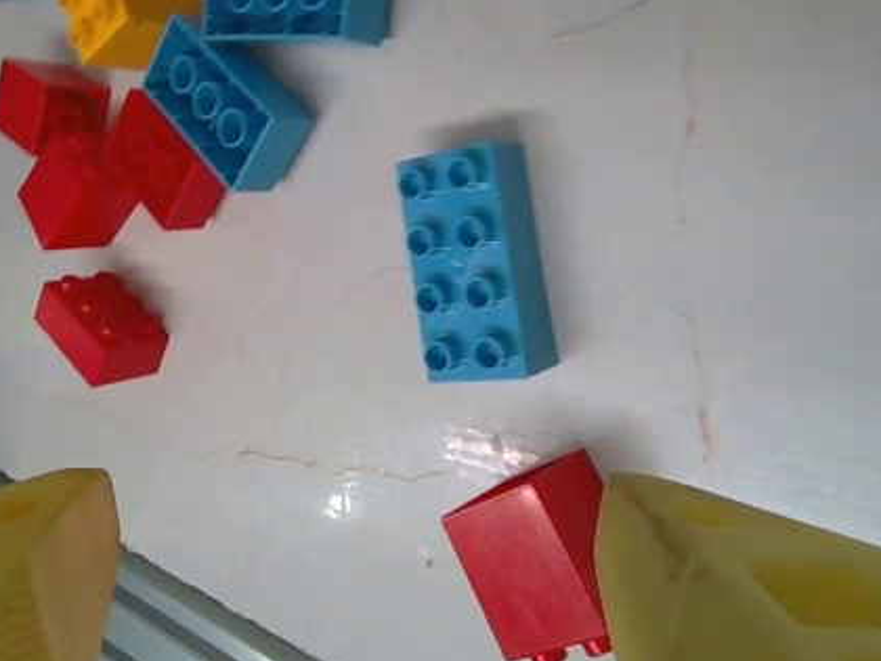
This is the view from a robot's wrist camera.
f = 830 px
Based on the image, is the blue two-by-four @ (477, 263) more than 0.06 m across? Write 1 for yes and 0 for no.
0
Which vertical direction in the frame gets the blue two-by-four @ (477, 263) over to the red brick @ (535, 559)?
down
